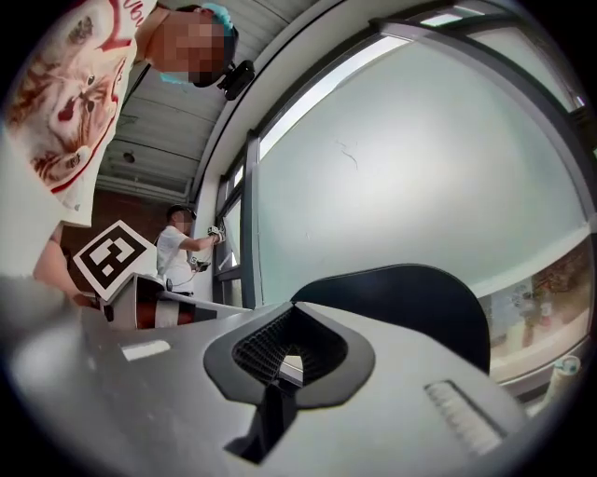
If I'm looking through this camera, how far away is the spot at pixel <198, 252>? About 1.413m
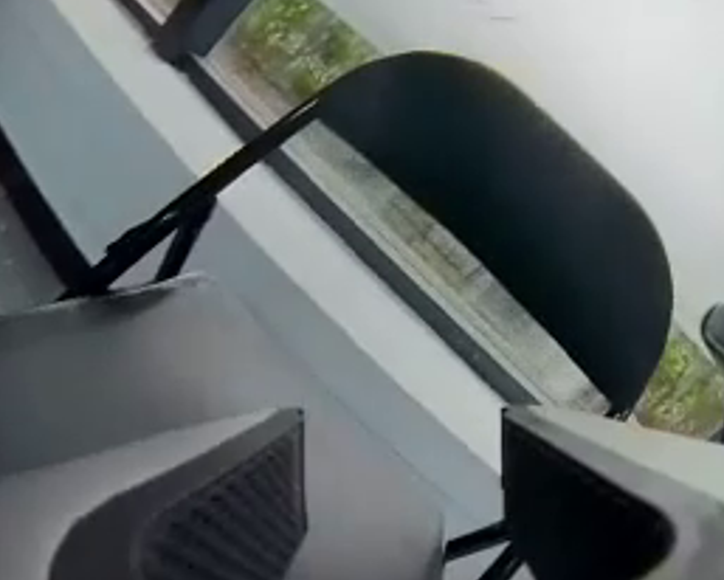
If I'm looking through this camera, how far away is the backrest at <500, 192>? About 0.377m
